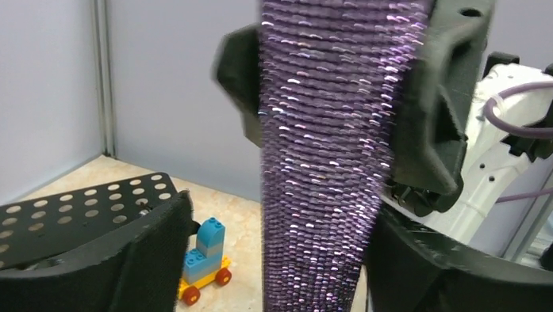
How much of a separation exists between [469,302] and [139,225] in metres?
0.09

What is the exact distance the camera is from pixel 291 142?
8.5cm

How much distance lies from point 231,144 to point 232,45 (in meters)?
0.76

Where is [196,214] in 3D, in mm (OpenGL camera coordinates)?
(-172, -127, -735)

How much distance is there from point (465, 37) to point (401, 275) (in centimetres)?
8.0

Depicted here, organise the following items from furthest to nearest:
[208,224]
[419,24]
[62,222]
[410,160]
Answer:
[62,222] → [208,224] → [410,160] → [419,24]

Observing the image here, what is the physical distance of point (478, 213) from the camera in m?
0.43

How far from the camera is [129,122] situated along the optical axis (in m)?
0.91

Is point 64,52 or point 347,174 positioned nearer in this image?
point 347,174

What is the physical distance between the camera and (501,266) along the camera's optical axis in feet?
0.23

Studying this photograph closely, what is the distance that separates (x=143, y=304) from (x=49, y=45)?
0.80 meters

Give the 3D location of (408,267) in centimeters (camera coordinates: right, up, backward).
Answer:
(3.5, -3.0, -9.2)

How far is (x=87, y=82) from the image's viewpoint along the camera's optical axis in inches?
32.66

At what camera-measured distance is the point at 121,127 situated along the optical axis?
3.015 ft

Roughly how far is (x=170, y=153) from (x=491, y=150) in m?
0.73

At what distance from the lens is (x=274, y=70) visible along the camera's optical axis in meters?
0.08

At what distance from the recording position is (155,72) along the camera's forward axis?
82.6 cm

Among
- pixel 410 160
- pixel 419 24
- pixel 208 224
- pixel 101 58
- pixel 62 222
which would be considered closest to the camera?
pixel 419 24

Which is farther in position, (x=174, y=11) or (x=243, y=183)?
(x=243, y=183)

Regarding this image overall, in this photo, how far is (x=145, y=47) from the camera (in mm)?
807

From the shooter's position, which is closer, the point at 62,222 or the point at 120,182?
the point at 62,222

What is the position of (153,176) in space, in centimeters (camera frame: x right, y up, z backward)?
(-26.5, -4.5, -73.6)

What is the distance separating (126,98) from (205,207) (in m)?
0.37
